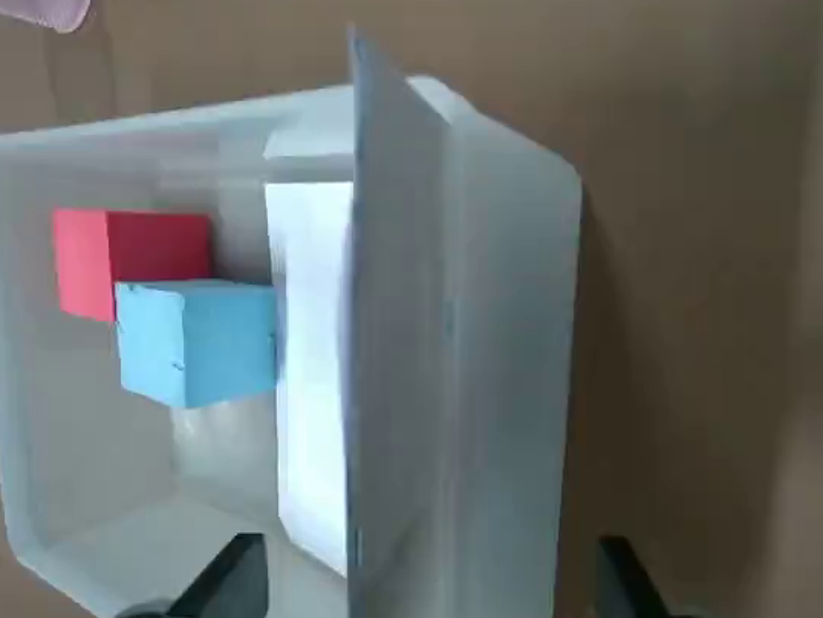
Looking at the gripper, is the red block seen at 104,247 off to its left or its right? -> Pretty sure it's left.
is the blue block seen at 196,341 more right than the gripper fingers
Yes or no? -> no
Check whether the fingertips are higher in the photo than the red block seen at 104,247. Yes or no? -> No.
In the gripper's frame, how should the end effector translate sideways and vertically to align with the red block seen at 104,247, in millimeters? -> The gripper should go 188 millimeters left and 87 millimeters up.
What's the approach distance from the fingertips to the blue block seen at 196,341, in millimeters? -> Close to 142 millimeters.
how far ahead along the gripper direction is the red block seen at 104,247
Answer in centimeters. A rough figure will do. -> Estimated 17 centimeters.
